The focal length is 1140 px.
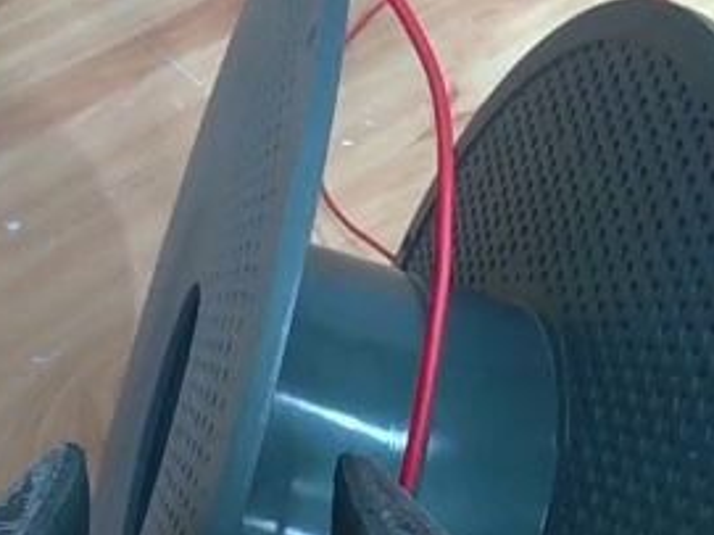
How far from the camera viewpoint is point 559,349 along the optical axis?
202mm

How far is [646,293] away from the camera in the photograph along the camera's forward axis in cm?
18.3

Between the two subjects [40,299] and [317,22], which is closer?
[317,22]

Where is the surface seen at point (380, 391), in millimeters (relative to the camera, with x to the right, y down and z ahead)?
(3, 21, 190)

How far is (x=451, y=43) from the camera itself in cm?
38.6

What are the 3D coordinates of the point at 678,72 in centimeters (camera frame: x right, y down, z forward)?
(5.0, -3.1, 19.1)

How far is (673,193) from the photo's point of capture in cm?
18.4

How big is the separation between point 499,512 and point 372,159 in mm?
194

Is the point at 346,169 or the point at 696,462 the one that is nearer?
the point at 696,462

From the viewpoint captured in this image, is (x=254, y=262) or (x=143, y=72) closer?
(x=254, y=262)

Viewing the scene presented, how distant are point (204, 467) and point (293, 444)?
0.047 m

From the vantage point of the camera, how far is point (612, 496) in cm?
16.9

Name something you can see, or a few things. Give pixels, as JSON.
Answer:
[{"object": "red wire", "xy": [446, 204]}]

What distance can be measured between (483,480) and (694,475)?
0.131 ft

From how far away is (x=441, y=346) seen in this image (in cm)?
19.6

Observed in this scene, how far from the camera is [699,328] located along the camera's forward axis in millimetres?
168

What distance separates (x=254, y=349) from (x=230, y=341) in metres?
0.015

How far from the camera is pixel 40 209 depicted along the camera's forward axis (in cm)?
32.2
